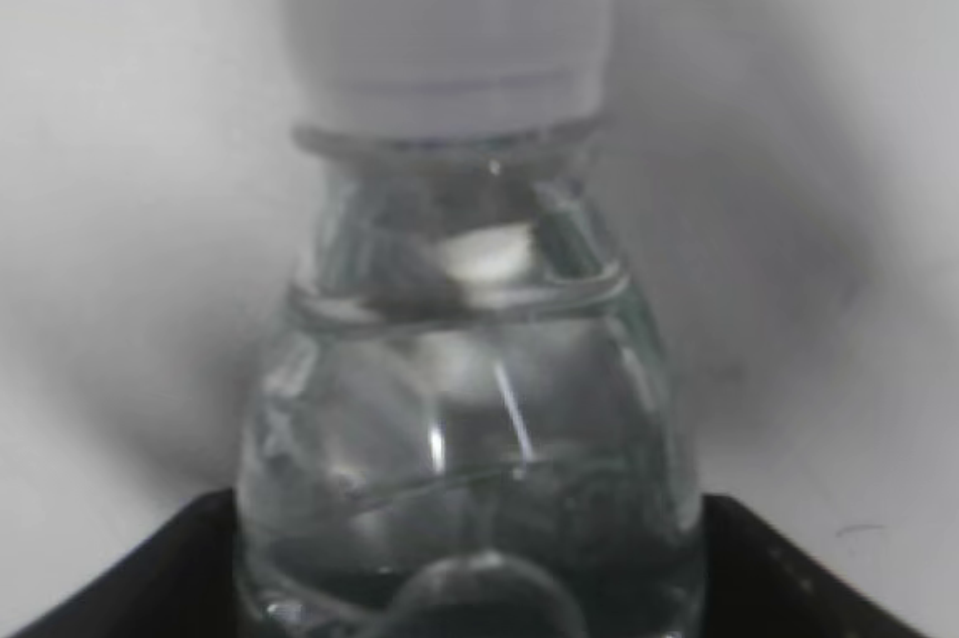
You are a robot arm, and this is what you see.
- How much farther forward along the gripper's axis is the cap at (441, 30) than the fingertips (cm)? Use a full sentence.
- Only counting the approach direction, the cap at (441, 30) is forward of the fingertip plane by 1.7 cm.
